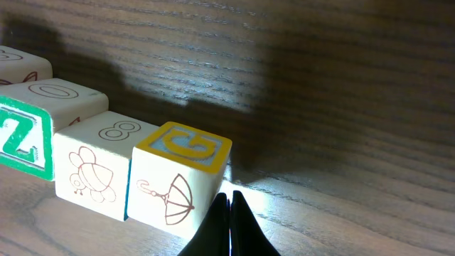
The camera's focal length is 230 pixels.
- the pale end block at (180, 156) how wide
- Approximately 3.0 centimetres.
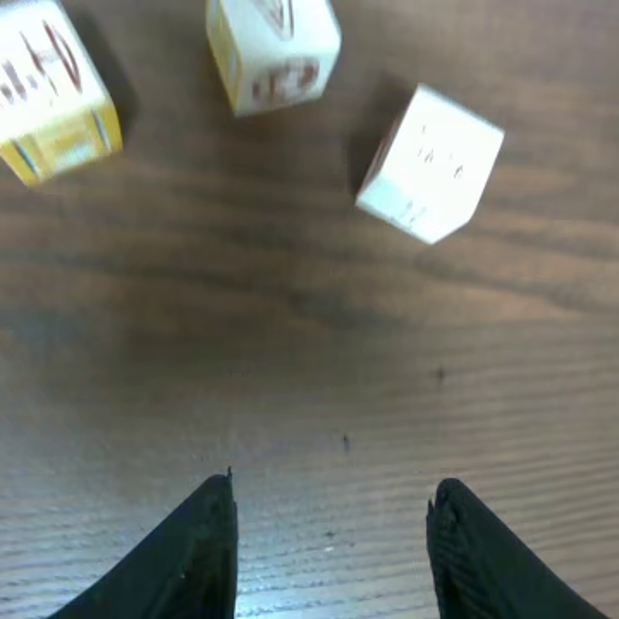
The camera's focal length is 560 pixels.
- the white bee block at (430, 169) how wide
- Approximately 3.2 centimetres.
